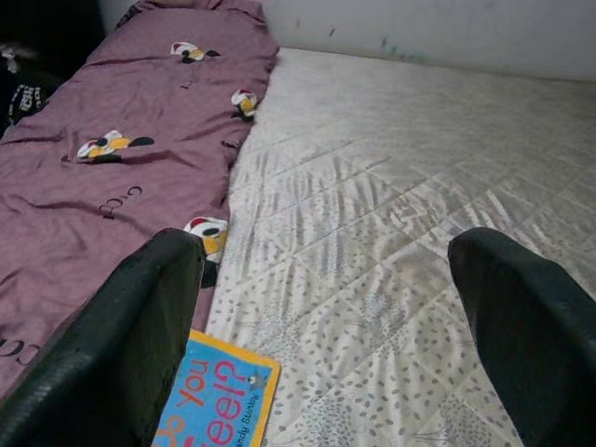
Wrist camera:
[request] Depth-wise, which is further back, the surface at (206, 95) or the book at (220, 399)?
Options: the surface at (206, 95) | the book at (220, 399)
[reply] the surface at (206, 95)
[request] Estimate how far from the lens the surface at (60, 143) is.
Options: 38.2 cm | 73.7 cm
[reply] 73.7 cm
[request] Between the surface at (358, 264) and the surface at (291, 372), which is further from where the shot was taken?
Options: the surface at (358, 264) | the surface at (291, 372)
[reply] the surface at (358, 264)
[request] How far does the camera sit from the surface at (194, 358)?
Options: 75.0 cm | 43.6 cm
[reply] 43.6 cm
